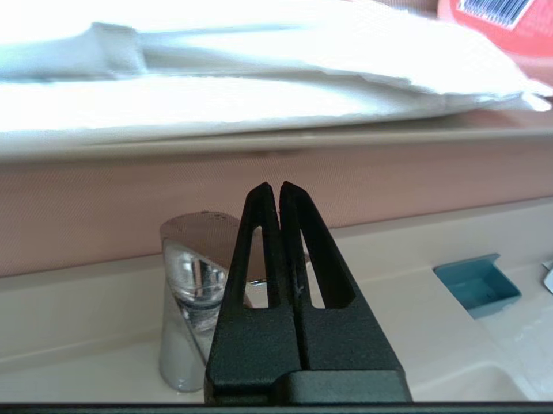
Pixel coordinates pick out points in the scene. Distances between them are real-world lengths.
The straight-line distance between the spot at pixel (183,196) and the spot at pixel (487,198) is 348 millimetres.
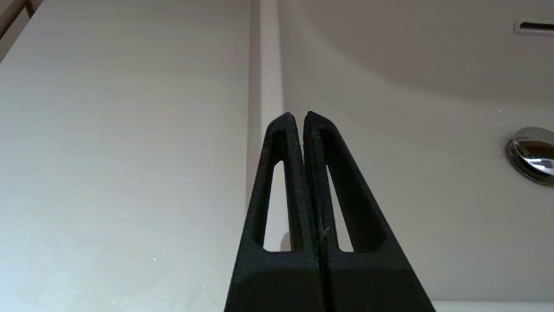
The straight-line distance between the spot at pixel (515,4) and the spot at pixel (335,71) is 195 millimetres.
